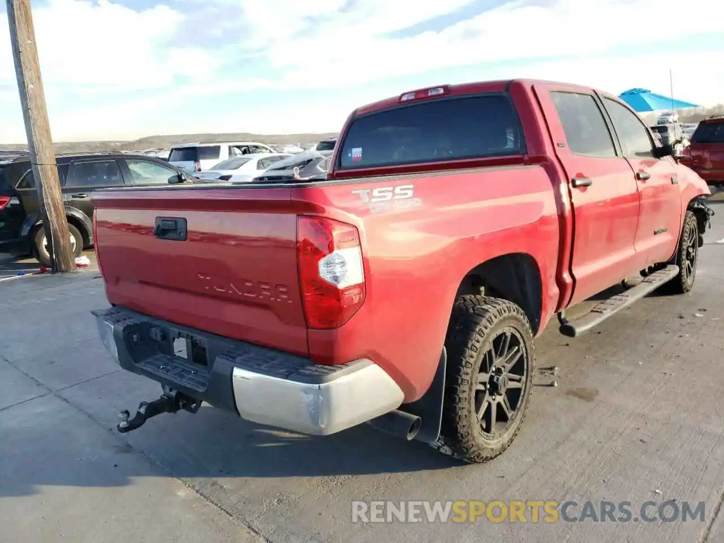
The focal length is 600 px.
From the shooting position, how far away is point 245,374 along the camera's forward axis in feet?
7.77

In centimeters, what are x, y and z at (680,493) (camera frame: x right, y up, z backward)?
(144, -101, -270)

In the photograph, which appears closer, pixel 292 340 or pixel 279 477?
pixel 292 340

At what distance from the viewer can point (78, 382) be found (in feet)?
14.4

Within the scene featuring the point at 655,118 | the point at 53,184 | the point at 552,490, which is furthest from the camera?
the point at 655,118

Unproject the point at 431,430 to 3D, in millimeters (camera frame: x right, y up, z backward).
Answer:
(320, -734, -2752)

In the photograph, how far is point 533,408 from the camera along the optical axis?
3.64 metres

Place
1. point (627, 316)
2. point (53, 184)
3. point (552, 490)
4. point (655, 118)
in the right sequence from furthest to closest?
point (655, 118) → point (53, 184) → point (627, 316) → point (552, 490)

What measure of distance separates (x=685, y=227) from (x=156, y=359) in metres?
4.85

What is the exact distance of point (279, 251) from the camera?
229cm

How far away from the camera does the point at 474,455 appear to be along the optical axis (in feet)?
9.54

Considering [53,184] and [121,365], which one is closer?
[121,365]

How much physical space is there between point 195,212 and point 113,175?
833cm

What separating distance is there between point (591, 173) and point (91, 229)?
848cm

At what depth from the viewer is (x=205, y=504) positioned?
283cm

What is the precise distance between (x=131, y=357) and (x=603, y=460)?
2.44 meters

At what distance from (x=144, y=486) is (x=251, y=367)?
3.74ft

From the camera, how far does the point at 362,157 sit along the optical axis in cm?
443

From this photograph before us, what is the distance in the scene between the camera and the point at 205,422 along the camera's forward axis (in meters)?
3.66

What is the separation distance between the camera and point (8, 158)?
12148 mm

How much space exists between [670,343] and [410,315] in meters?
3.08

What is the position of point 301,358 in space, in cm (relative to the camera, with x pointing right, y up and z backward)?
(-24, -35, -240)
